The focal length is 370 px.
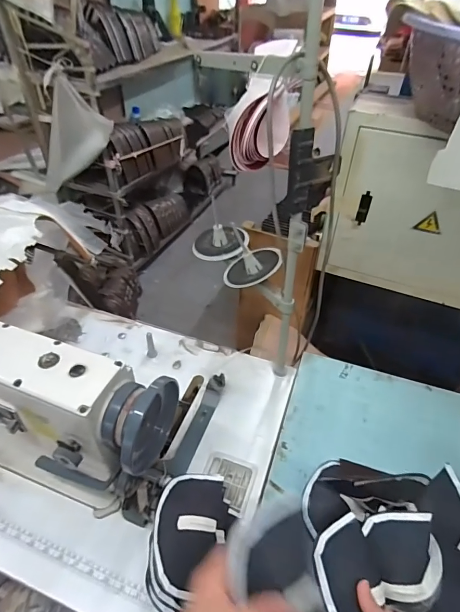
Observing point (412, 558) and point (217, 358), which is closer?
point (412, 558)

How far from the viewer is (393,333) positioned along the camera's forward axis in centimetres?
127.4

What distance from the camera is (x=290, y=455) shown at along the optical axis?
670 mm

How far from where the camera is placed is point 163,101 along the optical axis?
96.69 inches

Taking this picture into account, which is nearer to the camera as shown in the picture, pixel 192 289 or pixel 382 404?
pixel 382 404

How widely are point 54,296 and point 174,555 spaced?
68.7cm

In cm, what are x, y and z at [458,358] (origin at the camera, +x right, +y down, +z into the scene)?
(71.2, 16.5, 116.1)

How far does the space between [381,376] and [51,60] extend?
5.238 ft

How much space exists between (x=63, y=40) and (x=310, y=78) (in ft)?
4.339

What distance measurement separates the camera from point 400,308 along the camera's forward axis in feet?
4.023

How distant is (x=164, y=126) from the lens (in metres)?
1.926

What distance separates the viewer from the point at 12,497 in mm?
595

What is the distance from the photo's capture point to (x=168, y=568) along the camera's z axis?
0.463 meters

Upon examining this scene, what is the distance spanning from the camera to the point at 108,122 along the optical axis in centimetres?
141.7

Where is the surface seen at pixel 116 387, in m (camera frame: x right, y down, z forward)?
(-0.158, 0.113, 0.518)

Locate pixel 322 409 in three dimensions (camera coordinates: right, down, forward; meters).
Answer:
(0.185, 0.208, 0.745)

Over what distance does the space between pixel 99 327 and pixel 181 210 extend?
1.461 meters

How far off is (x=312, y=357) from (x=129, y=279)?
1.305 metres

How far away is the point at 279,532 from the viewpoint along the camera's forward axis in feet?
1.197

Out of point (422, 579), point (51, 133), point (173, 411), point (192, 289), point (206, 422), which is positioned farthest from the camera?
point (192, 289)

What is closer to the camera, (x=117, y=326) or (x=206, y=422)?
(x=206, y=422)

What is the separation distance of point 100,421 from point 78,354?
101 mm

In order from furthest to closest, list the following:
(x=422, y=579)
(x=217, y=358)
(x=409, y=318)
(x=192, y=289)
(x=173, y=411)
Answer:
1. (x=192, y=289)
2. (x=409, y=318)
3. (x=217, y=358)
4. (x=173, y=411)
5. (x=422, y=579)
